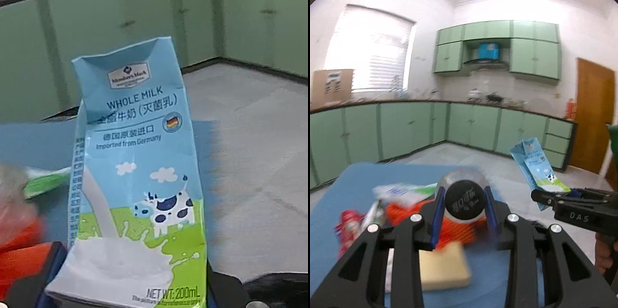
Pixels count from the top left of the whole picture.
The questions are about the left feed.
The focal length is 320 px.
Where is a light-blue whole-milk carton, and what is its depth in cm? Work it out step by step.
Position in the image: (136, 177)
Endpoints: (70, 184), (200, 180)
Span in pixels = sqrt((200 - 70)^2 + (184 - 180)^2) = 130 px
Actual span ≈ 4.9 cm
Distance = focal length * actual span / span in pixels = 320 * 4.9 / 130 = 12.1 cm
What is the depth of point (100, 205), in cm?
11.1
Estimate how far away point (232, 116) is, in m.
1.64
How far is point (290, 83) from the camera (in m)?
1.95
